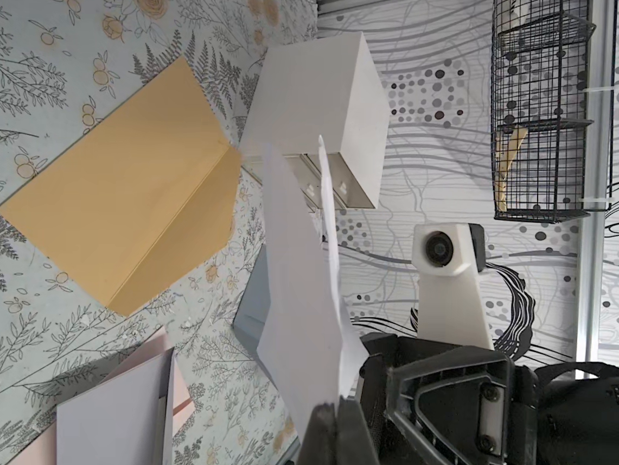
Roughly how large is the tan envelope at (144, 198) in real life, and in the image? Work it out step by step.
Actual size ≈ 21.6 cm
Edge pixels: (60, 268), (223, 133)
Apparent size = √((223 − 60)² + (268 − 133)²) = 212 px
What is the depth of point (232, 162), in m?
0.448
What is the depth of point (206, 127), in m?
0.421
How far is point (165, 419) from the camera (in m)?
0.359
